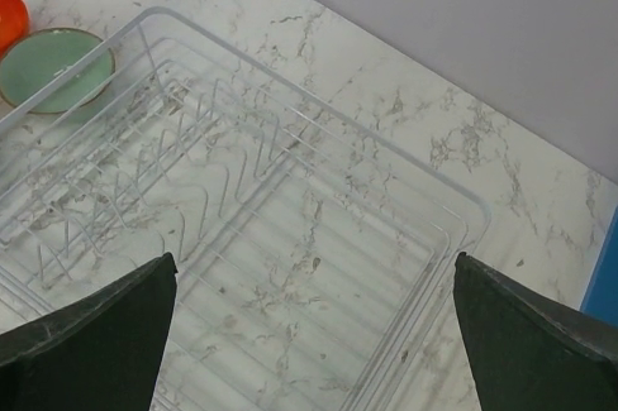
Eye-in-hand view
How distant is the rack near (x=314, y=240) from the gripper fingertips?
about 38 cm
